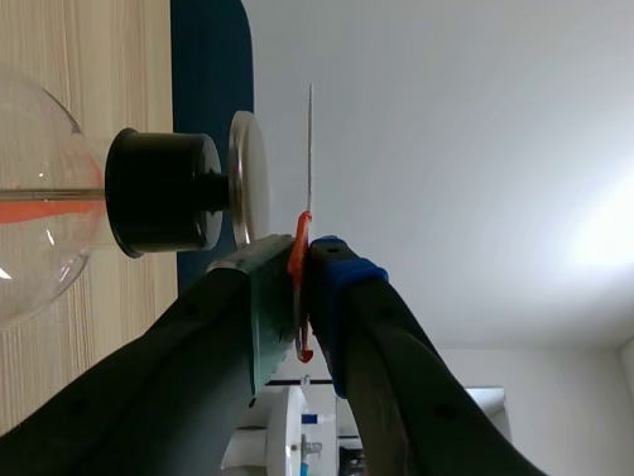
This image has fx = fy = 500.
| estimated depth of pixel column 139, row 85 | 45.4 centimetres |
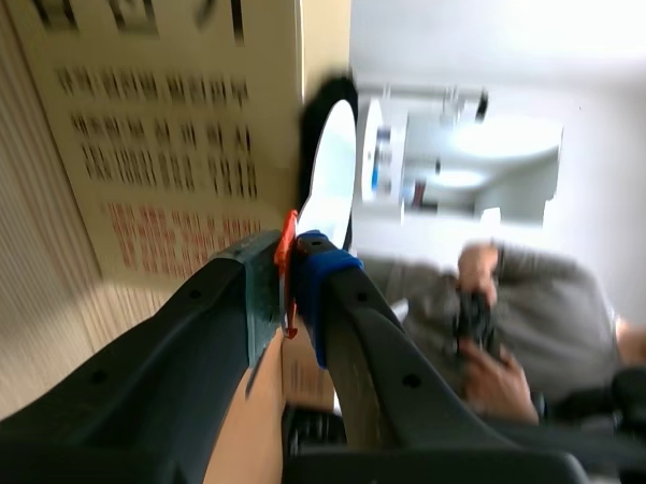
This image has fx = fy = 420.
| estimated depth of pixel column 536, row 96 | 240.9 centimetres |
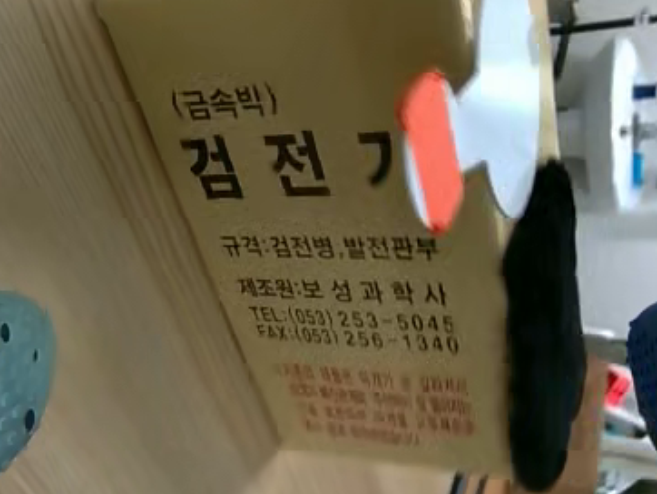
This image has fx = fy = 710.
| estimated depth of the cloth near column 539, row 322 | 20.4 centimetres |
